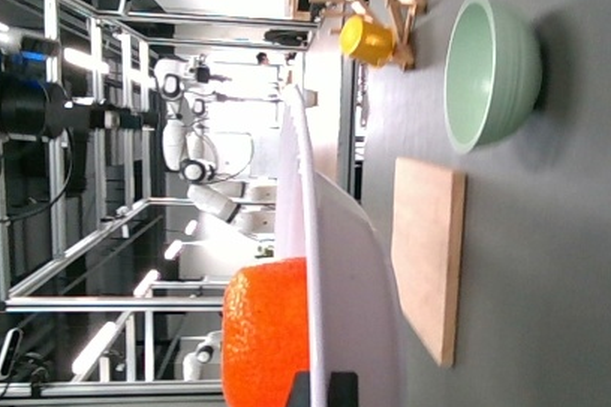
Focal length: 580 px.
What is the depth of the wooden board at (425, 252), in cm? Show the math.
Actual size ≈ 23.9 cm
Opposite edges: (420, 337), (431, 165)
Size in pixels = √((431 - 420)² + (337 - 165)²) = 172 px
Depth = focal length · actual size / size in pixels = 580 · 23.9 / 172 = 80.6 cm
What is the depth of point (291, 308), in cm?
19.6
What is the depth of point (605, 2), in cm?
39.6
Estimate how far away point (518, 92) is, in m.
0.46
